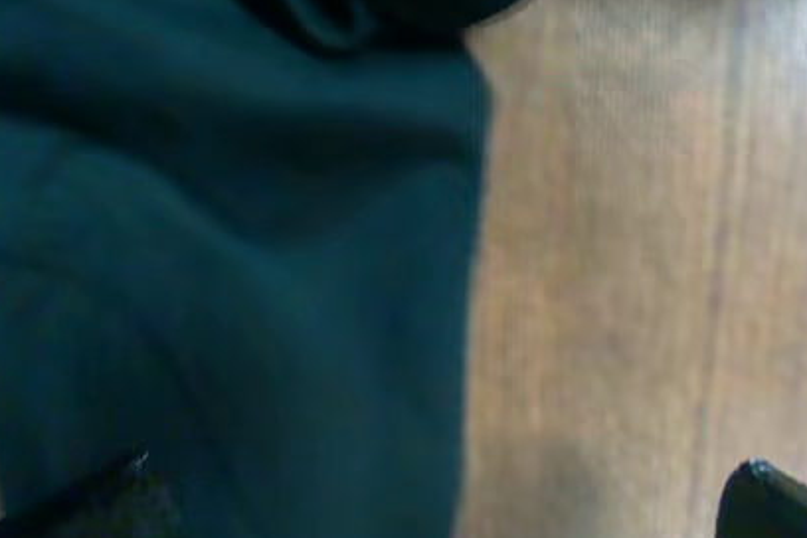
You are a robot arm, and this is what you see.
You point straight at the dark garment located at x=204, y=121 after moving 4.7 centimetres left and 4.2 centimetres up.
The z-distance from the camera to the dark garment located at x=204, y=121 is 12.7 centimetres.
